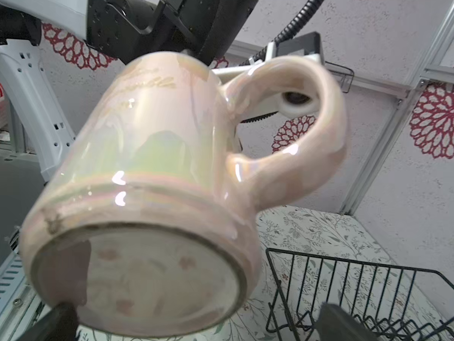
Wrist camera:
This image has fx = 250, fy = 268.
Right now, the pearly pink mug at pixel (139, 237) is 44 mm from the gripper tips.
